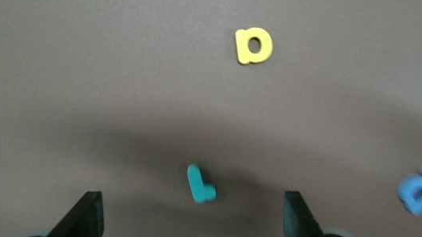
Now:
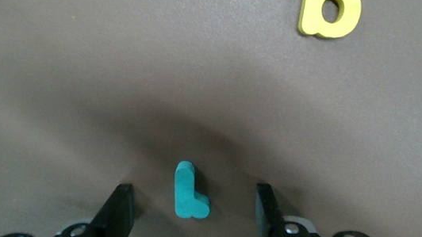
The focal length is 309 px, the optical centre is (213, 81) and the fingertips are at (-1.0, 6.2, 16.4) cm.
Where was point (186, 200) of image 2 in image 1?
[199, 190]
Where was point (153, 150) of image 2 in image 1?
[169, 156]
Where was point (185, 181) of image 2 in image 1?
[195, 177]
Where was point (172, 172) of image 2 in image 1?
[185, 172]
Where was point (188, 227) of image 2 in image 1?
[205, 208]
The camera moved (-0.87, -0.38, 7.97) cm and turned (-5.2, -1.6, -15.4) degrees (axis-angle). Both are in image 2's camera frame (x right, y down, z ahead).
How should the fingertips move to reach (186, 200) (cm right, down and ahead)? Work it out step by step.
Same point in image 1: (199, 190)
Lens distortion: small
Without the rotation = (199, 190) rotated by (5.2, 1.6, 15.4) degrees = (184, 153)
Disparity in y = 153 - 200 = -47 px
Pixels from centre = 153 - 81 = 72 px
Depth = (focal length · move down - pixels from centre · move ahead) / disparity = (309 · (-0.38) - 72 · 7.97) / (-47) = (-117.42 - 573.84) / (-47) = -691.26 / (-47) = 14.7 cm
Right of the camera = (x - centre x) · depth / focal length = (186 - 213) · 14.7 / 309 = -1.3 cm
Down from the camera = (y - centre y) · depth / focal length = (200 - 81) · 14.7 / 309 = 5.7 cm
From the fingertips = (right, down, depth) - fingertips = (-1.3, 5.7, 14.7) - (-1.0, 6.2, 16.4) = (-0.3, -0.5, -1.7) cm
If I closed now, would that point be between the fingertips? yes
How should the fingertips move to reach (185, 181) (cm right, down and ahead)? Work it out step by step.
Same point in image 1: (195, 177)
Lens distortion: small
Without the rotation = (195, 177) rotated by (5.2, 1.6, 15.4) degrees = (183, 140)
Disparity in y = 140 - 181 = -41 px
Pixels from centre = 140 - 81 = 59 px
Depth = (focal length · move down - pixels from centre · move ahead) / disparity = (309 · (-0.38) - 59 · 7.97) / (-41) = (-117.42 - 470.23) / (-41) = -587.65 / (-41) = 14.3 cm
Right of the camera = (x - centre x) · depth / focal length = (185 - 213) · 14.3 / 309 = -1.3 cm
Down from the camera = (y - centre y) · depth / focal length = (181 - 81) · 14.3 / 309 = 4.6 cm
From the fingertips = (right, down, depth) - fingertips = (-1.3, 4.6, 14.3) - (-1.0, 6.2, 16.4) = (-0.3, -1.6, -2.1) cm
If I closed now, would that point be between the fingertips? maybe
